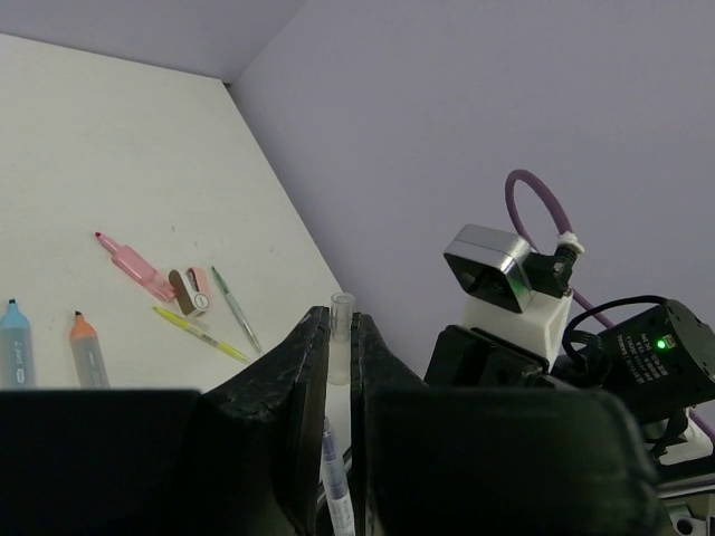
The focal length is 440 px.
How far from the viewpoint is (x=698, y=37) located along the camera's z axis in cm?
57.2

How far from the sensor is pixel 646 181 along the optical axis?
631mm

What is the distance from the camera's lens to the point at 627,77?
614 mm

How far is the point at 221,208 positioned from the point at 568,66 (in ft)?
1.857

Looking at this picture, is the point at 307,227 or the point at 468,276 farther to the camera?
the point at 307,227

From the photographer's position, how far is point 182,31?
69.9cm

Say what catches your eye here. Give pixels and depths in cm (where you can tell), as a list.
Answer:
- clear-capped pen (341, 336)
- pink marker (140, 265): 52.4 cm

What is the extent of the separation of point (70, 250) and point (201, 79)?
0.477 metres

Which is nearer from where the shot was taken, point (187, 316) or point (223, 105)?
point (187, 316)

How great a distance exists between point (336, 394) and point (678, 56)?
713mm

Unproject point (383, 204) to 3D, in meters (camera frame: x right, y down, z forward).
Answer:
(0.049, -0.124, 0.816)

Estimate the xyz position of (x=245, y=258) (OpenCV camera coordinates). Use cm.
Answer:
(-17.4, -2.1, 68.0)

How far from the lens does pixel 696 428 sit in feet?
1.348

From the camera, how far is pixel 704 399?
0.807ft

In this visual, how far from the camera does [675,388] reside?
0.247m

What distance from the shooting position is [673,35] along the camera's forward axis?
0.582 metres

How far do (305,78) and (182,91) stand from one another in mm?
224

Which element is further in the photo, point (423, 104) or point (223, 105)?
point (223, 105)
